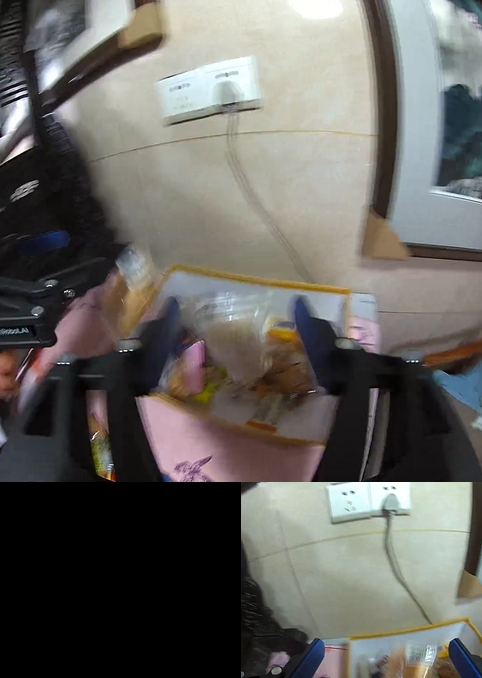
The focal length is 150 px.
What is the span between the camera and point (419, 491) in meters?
0.283

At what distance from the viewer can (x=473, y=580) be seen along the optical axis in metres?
0.341

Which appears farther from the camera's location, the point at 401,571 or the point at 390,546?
the point at 401,571

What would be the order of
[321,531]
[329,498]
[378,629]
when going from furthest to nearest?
[378,629]
[321,531]
[329,498]

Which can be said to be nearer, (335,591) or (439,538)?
(439,538)

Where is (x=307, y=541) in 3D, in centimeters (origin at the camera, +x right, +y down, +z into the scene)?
(-13.0, -9.4, 33.9)

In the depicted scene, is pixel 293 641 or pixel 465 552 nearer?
pixel 465 552

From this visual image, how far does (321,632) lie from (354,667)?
210 millimetres

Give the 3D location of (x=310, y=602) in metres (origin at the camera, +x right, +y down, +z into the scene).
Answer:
(-0.150, 0.063, 0.426)

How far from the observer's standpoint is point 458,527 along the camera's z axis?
1.046 feet

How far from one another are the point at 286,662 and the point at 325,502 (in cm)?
48.7

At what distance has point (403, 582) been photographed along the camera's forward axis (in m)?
0.400

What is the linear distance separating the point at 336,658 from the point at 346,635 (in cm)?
9.3

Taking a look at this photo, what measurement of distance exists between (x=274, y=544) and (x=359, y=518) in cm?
22.1

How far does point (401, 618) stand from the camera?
1.532ft

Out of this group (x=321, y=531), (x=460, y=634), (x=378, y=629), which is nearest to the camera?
(x=321, y=531)

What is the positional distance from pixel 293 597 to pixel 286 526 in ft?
0.662

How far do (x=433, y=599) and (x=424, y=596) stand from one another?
0.040 metres

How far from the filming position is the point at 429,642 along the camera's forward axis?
36.8 cm

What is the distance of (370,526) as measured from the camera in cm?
32.7

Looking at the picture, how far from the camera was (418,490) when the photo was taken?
28.2 centimetres

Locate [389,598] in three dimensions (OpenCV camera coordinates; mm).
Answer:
(80, 54, 426)

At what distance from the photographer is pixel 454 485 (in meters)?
0.265
